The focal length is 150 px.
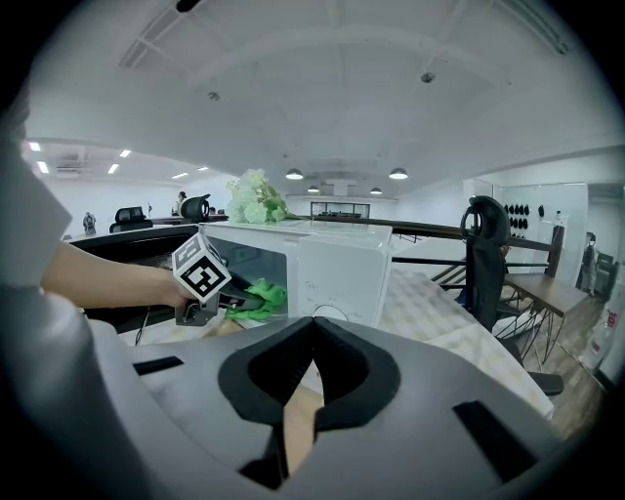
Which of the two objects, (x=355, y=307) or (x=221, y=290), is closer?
(x=355, y=307)

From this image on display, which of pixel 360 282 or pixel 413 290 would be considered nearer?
pixel 360 282

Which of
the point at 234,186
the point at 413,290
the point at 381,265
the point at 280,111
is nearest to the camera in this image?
the point at 381,265

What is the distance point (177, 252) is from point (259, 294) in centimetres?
18.5

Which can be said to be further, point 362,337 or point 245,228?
point 245,228

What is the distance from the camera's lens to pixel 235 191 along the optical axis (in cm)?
28.1

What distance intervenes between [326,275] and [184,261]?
21.4 cm

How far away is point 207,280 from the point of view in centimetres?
19.5

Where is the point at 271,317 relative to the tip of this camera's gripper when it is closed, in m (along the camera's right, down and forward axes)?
(-0.094, 0.122, 0.221)

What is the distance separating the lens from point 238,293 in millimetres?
260

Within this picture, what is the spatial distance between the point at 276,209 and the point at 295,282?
21.6 cm

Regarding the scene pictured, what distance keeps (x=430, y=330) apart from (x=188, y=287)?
0.538m

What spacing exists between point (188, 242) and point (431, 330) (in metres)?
0.584

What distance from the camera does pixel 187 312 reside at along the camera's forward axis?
0.209 m

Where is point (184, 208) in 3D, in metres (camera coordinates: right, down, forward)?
(-0.921, -0.261, 0.830)

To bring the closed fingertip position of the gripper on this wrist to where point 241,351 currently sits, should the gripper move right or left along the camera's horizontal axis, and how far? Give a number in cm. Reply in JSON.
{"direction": "left", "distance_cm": 2.8}

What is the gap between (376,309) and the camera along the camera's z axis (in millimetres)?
117

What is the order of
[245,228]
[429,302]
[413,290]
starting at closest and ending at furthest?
[245,228] → [429,302] → [413,290]

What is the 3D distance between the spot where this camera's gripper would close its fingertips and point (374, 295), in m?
0.059

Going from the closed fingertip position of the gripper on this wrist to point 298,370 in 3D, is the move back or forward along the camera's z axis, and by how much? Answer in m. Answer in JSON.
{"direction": "back", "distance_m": 0.024}

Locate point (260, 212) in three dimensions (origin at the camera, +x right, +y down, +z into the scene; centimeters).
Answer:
(-10.6, -6.5, 27.7)

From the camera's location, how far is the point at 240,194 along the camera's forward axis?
273 millimetres

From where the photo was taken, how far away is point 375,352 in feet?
0.195

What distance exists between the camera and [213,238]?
33.8cm

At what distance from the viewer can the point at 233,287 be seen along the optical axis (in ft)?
0.864

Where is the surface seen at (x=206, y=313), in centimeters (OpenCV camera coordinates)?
(-19.1, 12.2, 21.4)

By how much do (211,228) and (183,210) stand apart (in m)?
0.911
